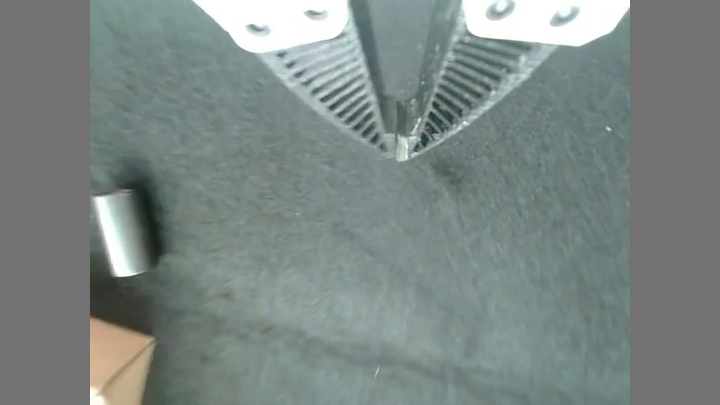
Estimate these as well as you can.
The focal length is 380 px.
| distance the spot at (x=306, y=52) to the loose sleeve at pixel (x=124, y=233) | 12 cm |
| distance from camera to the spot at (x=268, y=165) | 16 cm |
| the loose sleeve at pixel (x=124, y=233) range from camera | 15 cm |
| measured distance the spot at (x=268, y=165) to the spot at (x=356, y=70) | 8 cm |
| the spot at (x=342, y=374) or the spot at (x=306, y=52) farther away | the spot at (x=342, y=374) |
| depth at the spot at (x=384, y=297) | 16 cm |
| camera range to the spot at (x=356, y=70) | 9 cm |
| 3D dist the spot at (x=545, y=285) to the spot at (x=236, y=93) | 15 cm |
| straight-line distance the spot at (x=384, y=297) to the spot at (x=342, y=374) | 4 cm |
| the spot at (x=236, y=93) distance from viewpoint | 15 cm |
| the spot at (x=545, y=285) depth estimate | 16 cm |
